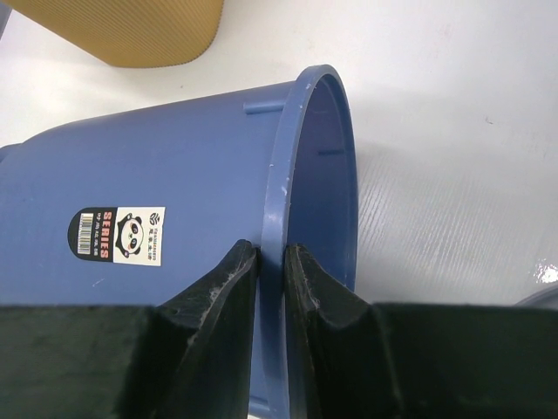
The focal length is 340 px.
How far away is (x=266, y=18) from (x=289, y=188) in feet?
1.140

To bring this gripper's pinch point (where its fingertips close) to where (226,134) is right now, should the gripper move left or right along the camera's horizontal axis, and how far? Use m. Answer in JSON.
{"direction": "left", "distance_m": 0.025}

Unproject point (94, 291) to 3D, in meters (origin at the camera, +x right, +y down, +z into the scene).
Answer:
(-0.097, 0.043, 0.178)

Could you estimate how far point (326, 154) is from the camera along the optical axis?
0.284 meters

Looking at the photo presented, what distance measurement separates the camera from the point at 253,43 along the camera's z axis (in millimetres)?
417

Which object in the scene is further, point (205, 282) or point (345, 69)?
point (345, 69)

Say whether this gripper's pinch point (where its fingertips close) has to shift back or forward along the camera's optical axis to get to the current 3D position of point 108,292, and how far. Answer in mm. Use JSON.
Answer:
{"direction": "forward", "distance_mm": 26}

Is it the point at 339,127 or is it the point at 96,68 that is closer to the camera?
the point at 339,127

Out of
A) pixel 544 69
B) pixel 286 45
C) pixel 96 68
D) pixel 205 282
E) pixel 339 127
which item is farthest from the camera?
pixel 96 68

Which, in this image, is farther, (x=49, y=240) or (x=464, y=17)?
(x=464, y=17)

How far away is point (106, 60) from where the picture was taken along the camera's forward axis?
1.485ft

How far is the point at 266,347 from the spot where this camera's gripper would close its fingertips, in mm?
40

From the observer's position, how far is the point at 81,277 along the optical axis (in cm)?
18.2

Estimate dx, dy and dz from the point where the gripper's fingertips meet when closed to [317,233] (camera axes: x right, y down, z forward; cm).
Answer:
(3.5, 0.4, 15.5)

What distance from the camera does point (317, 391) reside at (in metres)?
0.062

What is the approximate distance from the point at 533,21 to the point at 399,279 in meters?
0.289

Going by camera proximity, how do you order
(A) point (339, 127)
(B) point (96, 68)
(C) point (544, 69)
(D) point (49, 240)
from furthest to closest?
1. (B) point (96, 68)
2. (C) point (544, 69)
3. (A) point (339, 127)
4. (D) point (49, 240)

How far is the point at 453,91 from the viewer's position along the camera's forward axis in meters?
0.355

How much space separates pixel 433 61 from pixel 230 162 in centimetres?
29.9

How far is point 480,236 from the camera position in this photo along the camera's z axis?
338 millimetres

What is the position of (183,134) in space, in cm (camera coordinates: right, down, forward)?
(-5.2, -3.9, 18.7)

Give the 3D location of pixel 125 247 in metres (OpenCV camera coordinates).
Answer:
(-0.079, 0.020, 0.175)

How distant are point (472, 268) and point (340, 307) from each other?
0.313 metres

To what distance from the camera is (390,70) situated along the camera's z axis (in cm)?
37.2

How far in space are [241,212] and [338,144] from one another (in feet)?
0.487

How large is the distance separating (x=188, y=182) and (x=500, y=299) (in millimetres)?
316

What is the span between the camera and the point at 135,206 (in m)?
0.179
